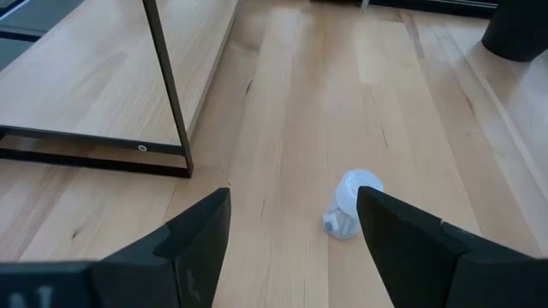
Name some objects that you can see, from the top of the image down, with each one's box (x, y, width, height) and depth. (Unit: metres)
1. wooden shelf: [0, 0, 238, 145], 0.279 m
2. clear plastic bottle: [323, 169, 61, 71], 0.228 m

